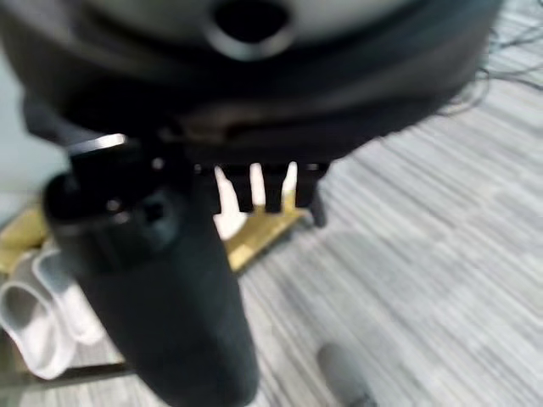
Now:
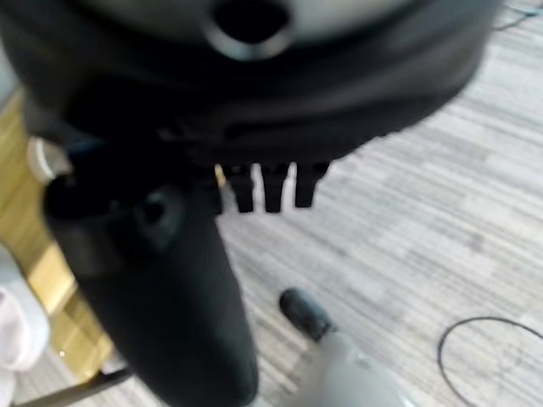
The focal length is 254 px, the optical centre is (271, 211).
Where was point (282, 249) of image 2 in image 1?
[336, 298]
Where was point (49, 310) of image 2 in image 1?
hidden
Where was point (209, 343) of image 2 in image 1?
on the gripper
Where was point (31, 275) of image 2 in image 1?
hidden
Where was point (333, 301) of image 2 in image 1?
[378, 372]
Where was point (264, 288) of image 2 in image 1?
[308, 332]
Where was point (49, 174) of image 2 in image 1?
hidden
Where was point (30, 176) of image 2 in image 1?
hidden
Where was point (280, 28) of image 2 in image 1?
on the gripper
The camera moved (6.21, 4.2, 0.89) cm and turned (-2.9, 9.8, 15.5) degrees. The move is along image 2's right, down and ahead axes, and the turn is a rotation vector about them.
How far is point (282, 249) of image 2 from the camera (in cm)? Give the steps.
Same point in image 1: (336, 298)
Lens distortion: small
Corrected for the turn = (336, 298) rotated by (2.9, -9.8, -15.5) degrees = (309, 268)
Shift in x = 309 - 282 = 27 px
Pixels from centre = 309 - 271 = 38 px
Depth = (focal length * move right - pixels from centre * move ahead) / shift = (254 * 6.21 - 38 * 0.89) / 27 = (1577.34 - 33.82) / 27 = 1543.52 / 27 = 57.2 cm
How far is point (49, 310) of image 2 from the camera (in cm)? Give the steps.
Same point in image 1: hidden, so can't triangulate
Depth: about 33.8 cm
